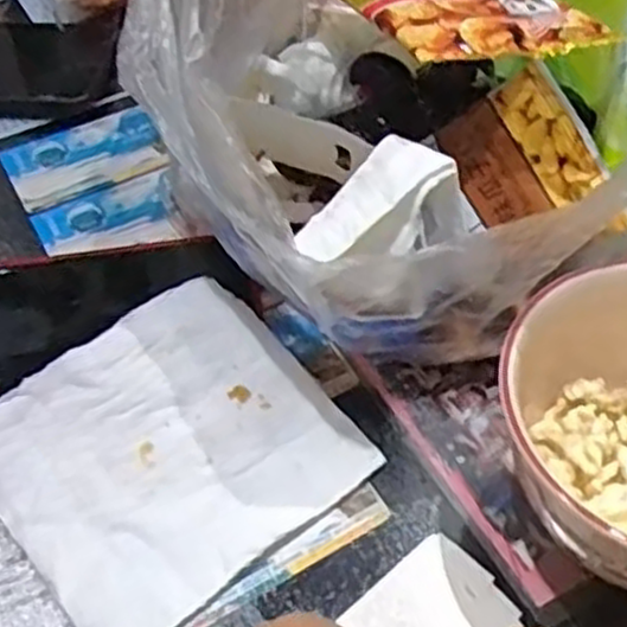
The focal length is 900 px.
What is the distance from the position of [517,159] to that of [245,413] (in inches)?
5.53

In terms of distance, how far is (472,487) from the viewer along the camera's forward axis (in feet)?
1.103

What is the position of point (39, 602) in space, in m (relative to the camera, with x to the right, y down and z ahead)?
(-0.093, 0.098, 0.309)

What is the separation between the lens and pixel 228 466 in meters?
0.336

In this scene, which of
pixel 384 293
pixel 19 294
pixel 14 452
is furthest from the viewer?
pixel 19 294

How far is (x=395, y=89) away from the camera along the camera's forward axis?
15.09 inches

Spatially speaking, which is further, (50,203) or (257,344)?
(50,203)

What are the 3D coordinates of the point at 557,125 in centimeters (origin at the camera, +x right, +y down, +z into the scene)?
(8.9, -6.8, 32.4)

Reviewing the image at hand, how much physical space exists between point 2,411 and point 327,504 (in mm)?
128

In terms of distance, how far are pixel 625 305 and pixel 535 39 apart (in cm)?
10.2

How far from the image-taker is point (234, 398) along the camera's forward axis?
34.8cm

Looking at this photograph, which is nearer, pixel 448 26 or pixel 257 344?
pixel 448 26

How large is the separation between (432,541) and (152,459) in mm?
106

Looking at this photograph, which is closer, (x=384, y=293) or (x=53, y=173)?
(x=384, y=293)

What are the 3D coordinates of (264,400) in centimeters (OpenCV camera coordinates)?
(-1.9, 3.3, 34.9)

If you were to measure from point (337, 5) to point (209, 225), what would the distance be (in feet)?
0.405

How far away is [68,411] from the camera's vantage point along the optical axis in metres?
0.345

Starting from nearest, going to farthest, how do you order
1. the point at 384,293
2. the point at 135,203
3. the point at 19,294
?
the point at 384,293 < the point at 19,294 < the point at 135,203

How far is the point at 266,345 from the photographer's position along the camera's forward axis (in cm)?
36.1

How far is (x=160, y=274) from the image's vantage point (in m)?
0.383

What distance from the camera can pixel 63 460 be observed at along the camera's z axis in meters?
0.337

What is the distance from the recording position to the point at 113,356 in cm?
35.4

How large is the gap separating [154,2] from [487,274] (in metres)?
0.159
